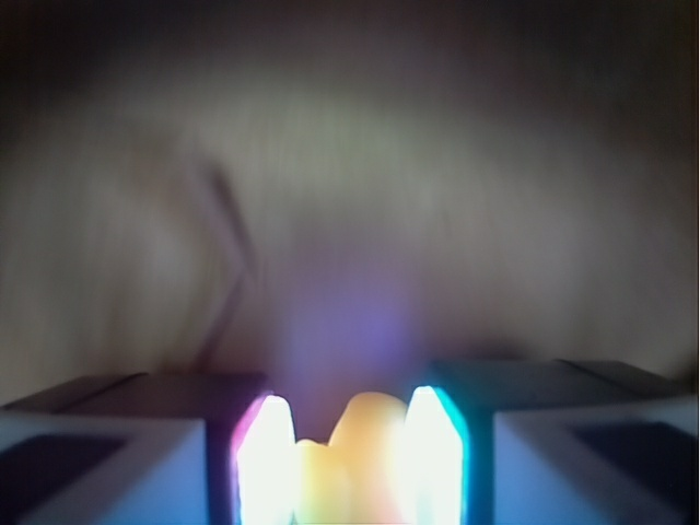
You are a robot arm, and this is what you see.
- sensor-to-spot at pixel [627, 163] distance: 90 mm
- the spot at pixel [105, 233] → the spot at pixel [104, 144] length: 21 mm
- the spot at pixel [85, 345] distance from viewpoint: 87 mm
- direct distance the spot at pixel [61, 284]–the spot at pixel [627, 163]: 150 mm
- the spot at pixel [105, 233] range from camera: 85 mm
